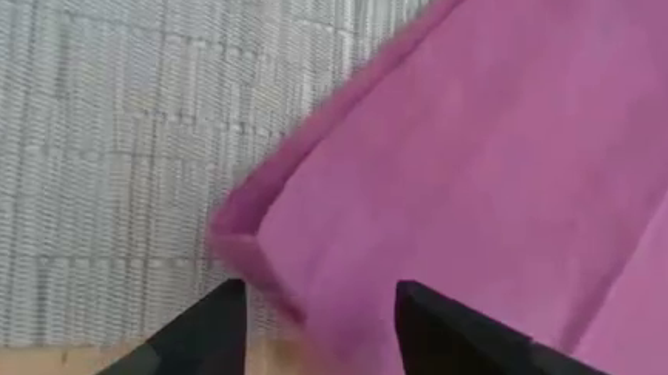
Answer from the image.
What distance is point x=164, y=196 from the camera at in inches? Leave out the unit.
4.6
Tell me if point x=483, y=218 is farther away than point x=364, y=162. (yes/no)
yes
How much larger is the depth of point x=570, y=158 than that of point x=210, y=247 in inches? Leave out the unit.
2.7
Say the depth of point x=455, y=344. (in inches) Leave out the unit.
3.1
